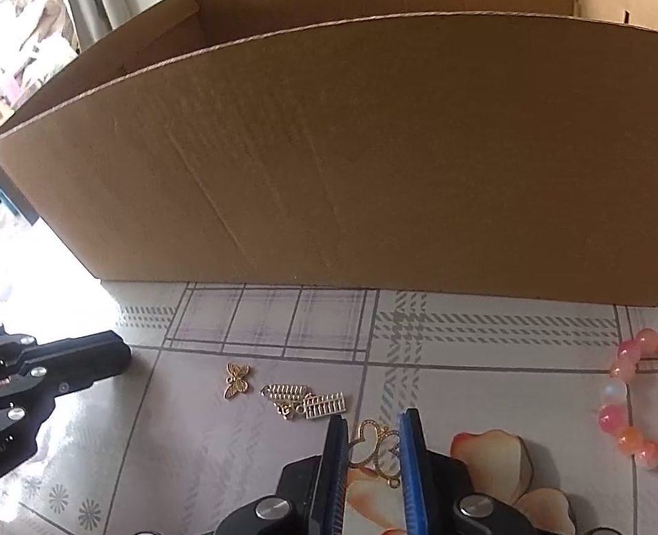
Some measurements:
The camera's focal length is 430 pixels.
From the viewpoint of this photo, the point at (657, 396) is 113 mm away.
The estimated distance from the point at (42, 348) to the gold looped pendant @ (376, 445) is 152 mm.
A string stretched from the point at (309, 196) to the point at (166, 99) would measure 57 mm.
Measured from the camera, the gold looped pendant @ (376, 445) is 136 mm away.
